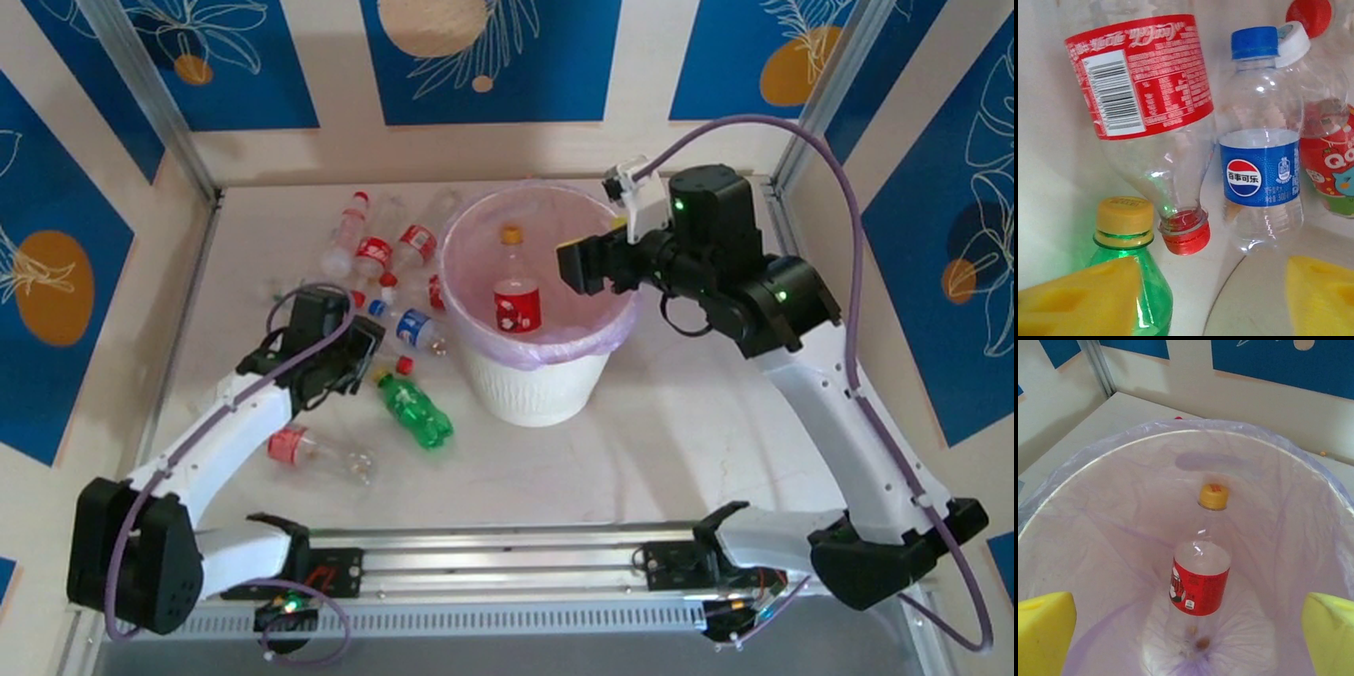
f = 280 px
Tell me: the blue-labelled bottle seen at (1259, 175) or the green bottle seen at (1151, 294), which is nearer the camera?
green bottle
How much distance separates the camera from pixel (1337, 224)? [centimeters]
35.3
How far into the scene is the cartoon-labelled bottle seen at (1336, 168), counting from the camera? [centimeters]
23.1
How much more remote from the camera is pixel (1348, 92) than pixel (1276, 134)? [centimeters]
13.1
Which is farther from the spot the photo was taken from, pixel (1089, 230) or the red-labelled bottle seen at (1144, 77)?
pixel (1089, 230)
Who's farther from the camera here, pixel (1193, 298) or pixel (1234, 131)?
pixel (1193, 298)
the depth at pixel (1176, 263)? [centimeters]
21.6
